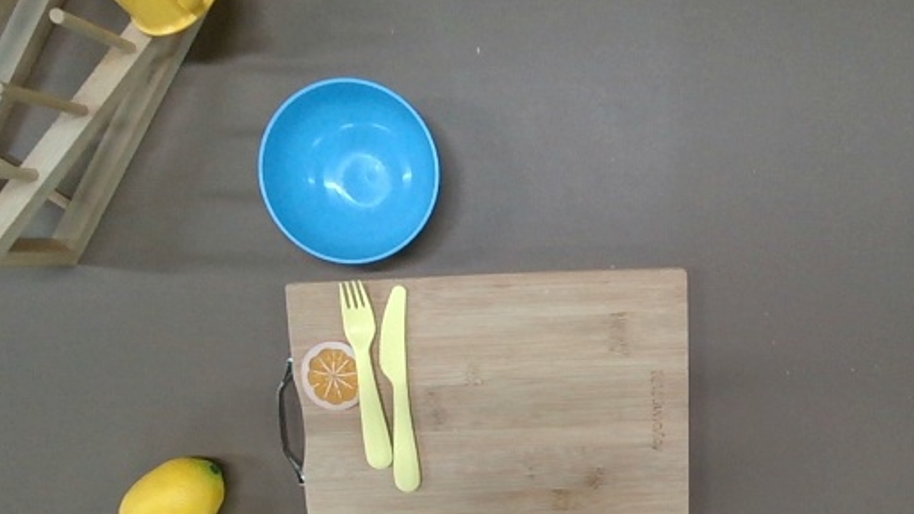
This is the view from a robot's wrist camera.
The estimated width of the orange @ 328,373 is 4.7 centimeters.
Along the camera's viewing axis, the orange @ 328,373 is 57.3 centimeters out.
